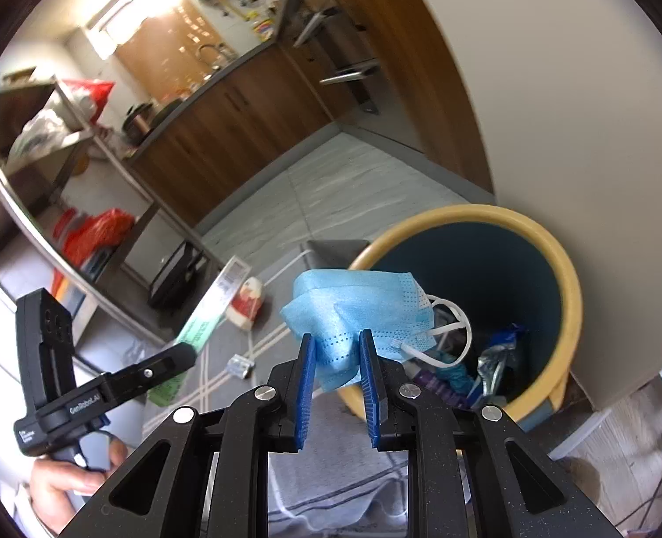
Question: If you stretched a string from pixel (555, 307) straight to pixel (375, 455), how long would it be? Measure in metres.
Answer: around 0.217 meters

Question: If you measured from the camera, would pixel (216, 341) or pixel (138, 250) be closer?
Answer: pixel (216, 341)

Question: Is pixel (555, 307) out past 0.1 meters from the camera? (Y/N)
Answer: Y

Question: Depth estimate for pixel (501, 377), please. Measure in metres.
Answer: around 0.272 meters

